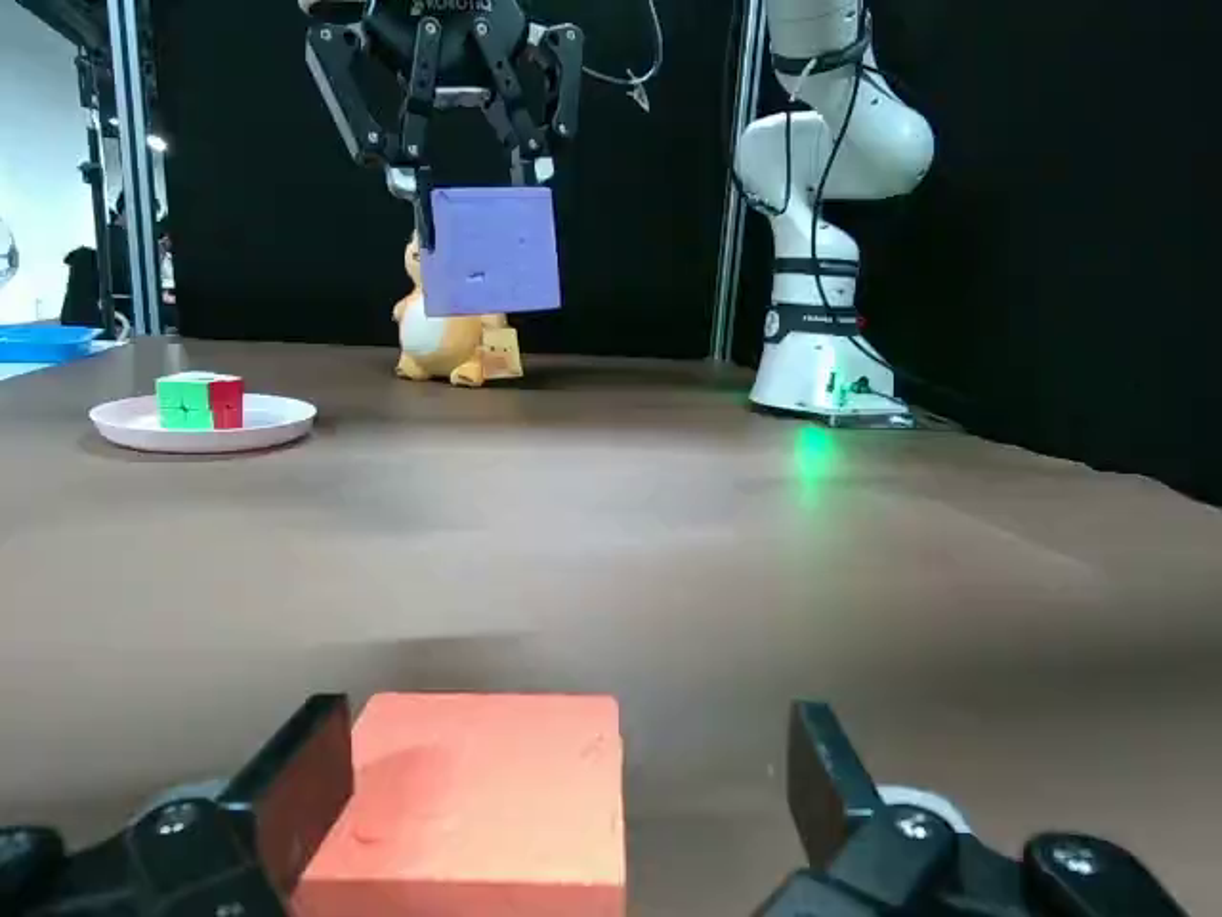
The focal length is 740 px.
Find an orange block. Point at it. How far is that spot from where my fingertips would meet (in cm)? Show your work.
Where the fingertips would meet: pixel (575, 709), depth ≈ 15.6 cm
Orange block: pixel (485, 810), depth ≈ 13.9 cm
Forward = object depth - fingertip depth = 13.9 - 15.6 = -1.7 cm
Right of the fingertips ≈ -1.6 cm
Down from the fingertips ≈ 1.4 cm
Distance = √(forward² + right² + down²) = √((-1.7)² + (-1.6)² + 1.4²) = 2.7 cm
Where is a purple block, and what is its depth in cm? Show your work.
Pixel: (493, 262)
Edges: (423, 253), (554, 246)
Apparent size = √((554 - 423)² + (253 - 246)²) = 131 px
Real size ≈ 6.5 cm
Distance from the camera = focal length · real size / apparent size = 740 · 6.5 / 131 = 36.7 cm
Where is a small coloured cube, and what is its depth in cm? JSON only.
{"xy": [193, 400], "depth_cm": 63.4}
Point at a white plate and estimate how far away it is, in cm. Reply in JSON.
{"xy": [277, 428], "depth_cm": 64.3}
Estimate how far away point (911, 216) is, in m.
1.08
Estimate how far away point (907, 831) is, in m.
0.09
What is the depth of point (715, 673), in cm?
32.2
